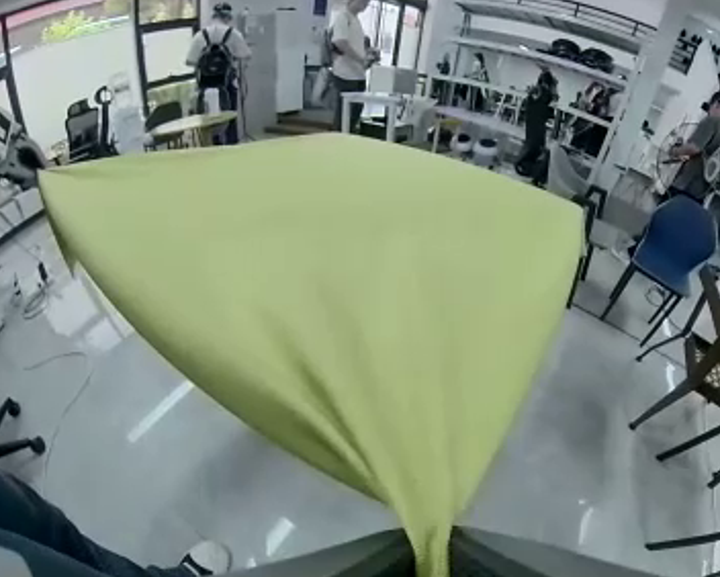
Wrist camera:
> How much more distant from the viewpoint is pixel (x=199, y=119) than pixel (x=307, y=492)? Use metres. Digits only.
1.36
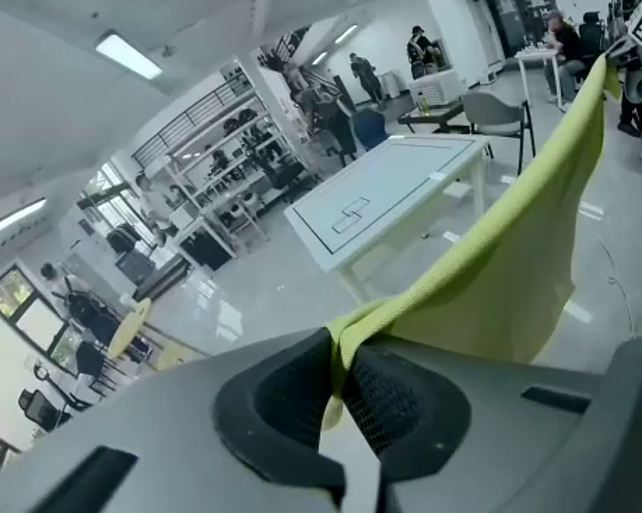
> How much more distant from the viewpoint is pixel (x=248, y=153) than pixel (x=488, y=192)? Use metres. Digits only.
1.75
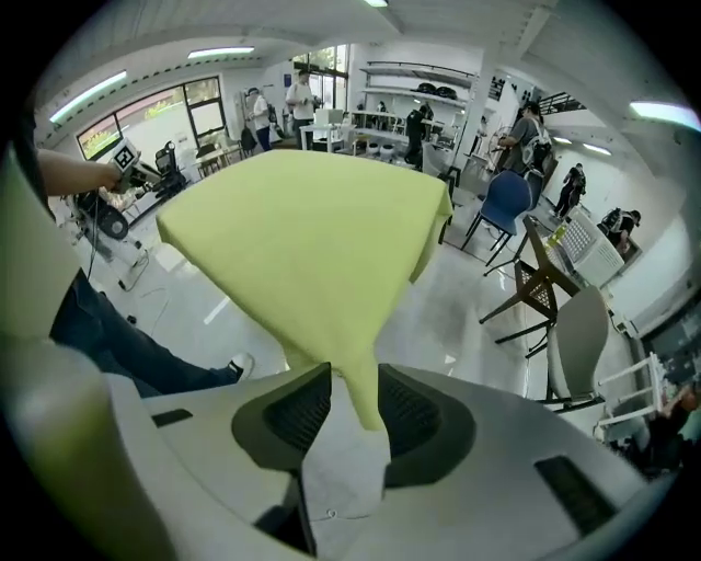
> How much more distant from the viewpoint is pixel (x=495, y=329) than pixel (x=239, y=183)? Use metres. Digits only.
0.76
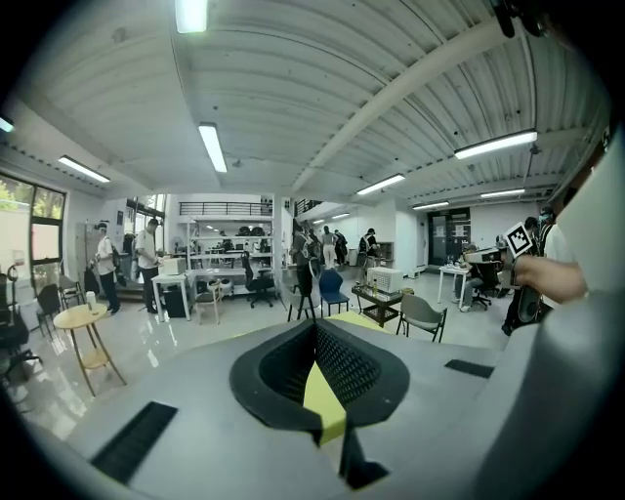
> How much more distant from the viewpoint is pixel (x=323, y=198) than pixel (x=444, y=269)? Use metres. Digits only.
2.39
